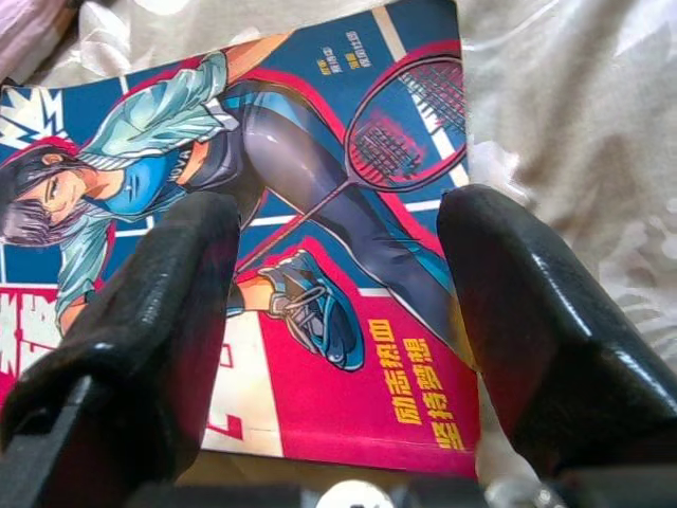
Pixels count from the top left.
Q1. What's the range from the camera to the spot at pixel 48,35?
A1. Approximately 22.4 cm.

Q2. Which is nearest the camera out of the spot at pixel 459,178 and the spot at pixel 72,197?
A2. The spot at pixel 459,178.

Q3. Estimate how far from the lens the spot at pixel 289,103 is.
A3. Approximately 15.2 cm.

Q4. If I'm looking through this camera, how far away is the spot at pixel 556,239?
A4. Approximately 6.9 cm.

Q5. Which is farther away in this picture, the spot at pixel 383,256 or the spot at pixel 88,19?
A5. The spot at pixel 88,19.

